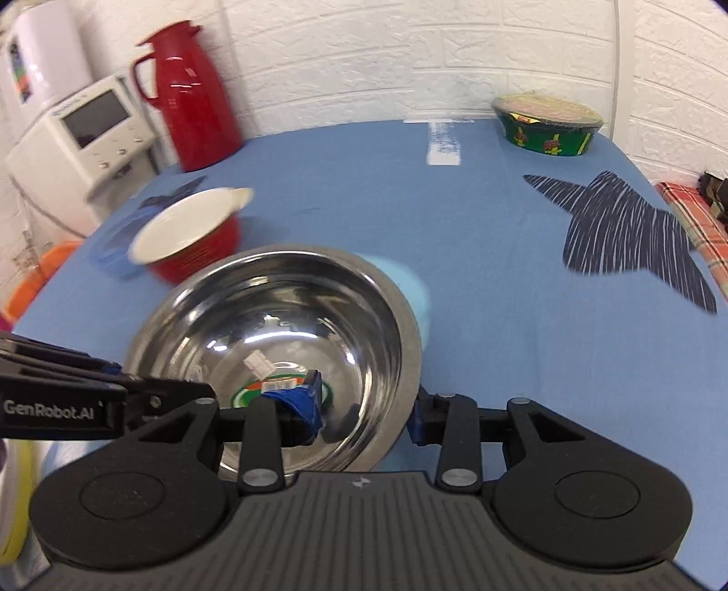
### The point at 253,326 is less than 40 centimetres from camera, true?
yep

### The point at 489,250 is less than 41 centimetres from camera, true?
yep

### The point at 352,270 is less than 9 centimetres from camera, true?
nope

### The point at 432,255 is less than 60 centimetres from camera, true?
yep

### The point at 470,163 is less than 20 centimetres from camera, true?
nope

